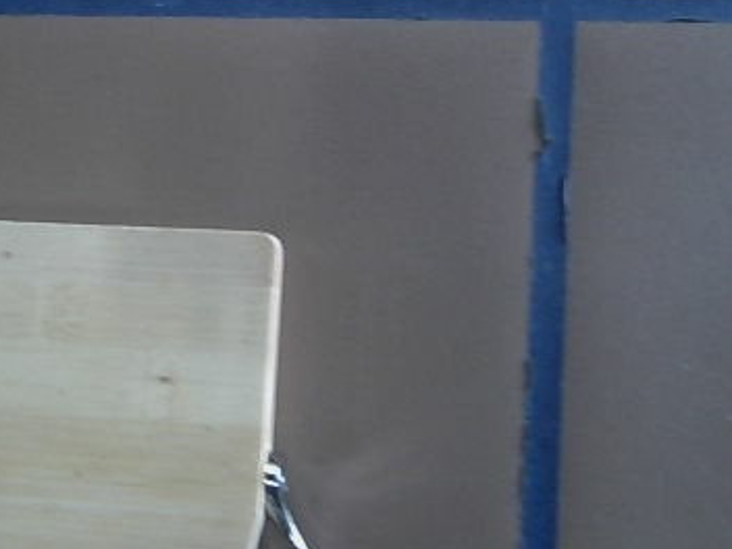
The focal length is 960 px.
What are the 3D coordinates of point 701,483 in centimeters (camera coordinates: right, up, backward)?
(9.2, -5.7, -28.5)

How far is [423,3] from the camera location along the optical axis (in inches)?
11.60

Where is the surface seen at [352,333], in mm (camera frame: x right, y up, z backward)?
(-4, -17, -290)

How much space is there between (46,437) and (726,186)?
20.9 centimetres

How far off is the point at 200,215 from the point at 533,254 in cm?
10.0

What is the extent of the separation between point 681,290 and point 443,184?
73 millimetres

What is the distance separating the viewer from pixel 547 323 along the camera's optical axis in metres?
0.289

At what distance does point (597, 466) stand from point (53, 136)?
19.2cm

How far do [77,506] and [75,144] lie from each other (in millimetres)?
110

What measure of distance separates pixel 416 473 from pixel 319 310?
54mm

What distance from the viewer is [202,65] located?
0.296 meters

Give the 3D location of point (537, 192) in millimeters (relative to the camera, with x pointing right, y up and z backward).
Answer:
(50, 25, -290)

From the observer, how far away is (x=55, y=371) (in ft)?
0.907

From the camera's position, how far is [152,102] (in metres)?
0.296

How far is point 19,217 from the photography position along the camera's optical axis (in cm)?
29.5

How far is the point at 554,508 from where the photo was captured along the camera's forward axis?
0.286 m

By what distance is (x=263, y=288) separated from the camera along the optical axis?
0.910 ft

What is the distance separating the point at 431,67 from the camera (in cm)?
29.3
